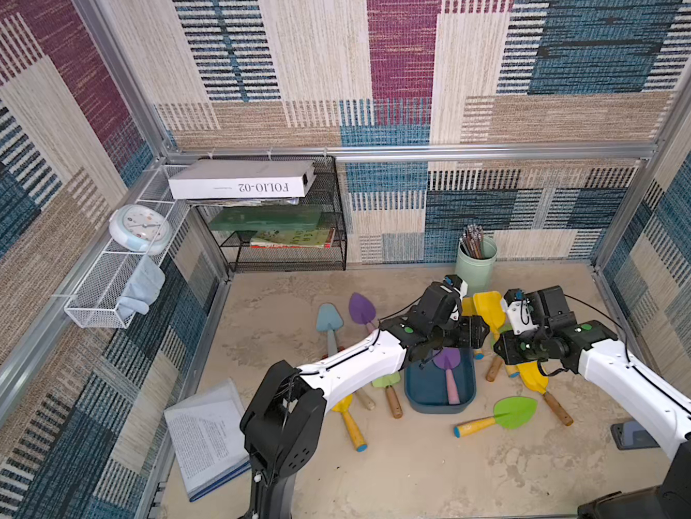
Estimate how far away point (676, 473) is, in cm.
44.4
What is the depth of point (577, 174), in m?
1.036
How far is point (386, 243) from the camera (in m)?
1.212
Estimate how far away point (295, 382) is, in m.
0.523
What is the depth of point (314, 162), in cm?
94.3
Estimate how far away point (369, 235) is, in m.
1.190
